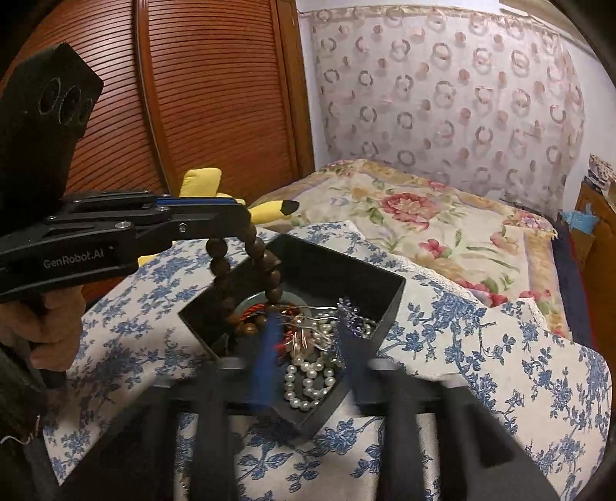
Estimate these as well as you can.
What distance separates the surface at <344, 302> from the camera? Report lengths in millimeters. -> It's about 200 millimeters away.
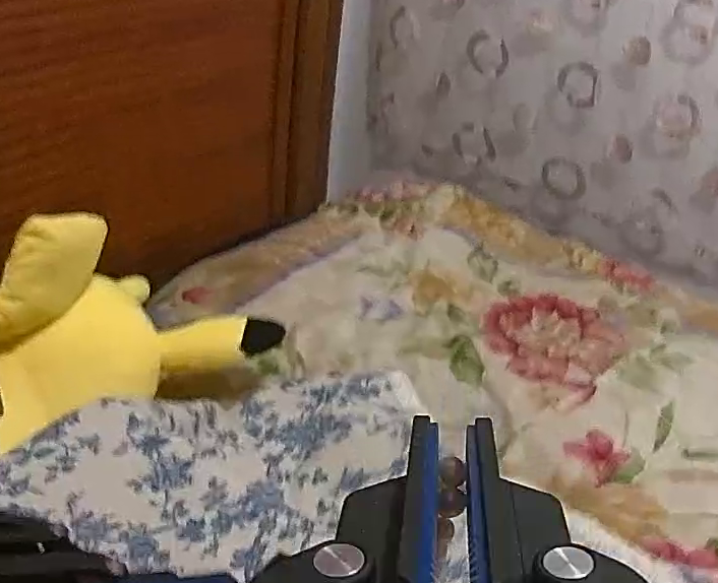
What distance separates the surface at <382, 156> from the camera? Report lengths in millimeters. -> It's about 2347 millimeters away.
